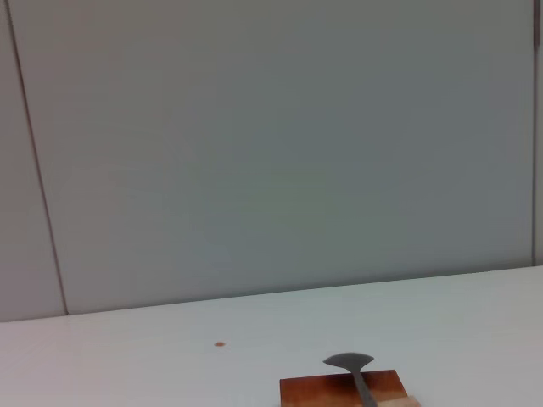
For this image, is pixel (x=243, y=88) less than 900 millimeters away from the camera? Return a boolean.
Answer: True
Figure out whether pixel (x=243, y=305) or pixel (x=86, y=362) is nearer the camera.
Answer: Of pixel (x=86, y=362) and pixel (x=243, y=305), the lower depth value goes to pixel (x=86, y=362).
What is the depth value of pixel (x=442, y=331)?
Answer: Pixel (x=442, y=331) lies at roughly 343 millimeters from the camera.
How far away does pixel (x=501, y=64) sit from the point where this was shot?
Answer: The estimated depth of pixel (x=501, y=64) from the camera is 408 millimeters.
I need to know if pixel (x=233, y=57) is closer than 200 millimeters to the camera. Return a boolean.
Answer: False
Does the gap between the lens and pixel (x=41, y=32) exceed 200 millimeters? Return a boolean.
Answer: True
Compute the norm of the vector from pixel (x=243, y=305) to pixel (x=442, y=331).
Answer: The 3D distance between pixel (x=243, y=305) and pixel (x=442, y=331) comes to 157 millimeters.
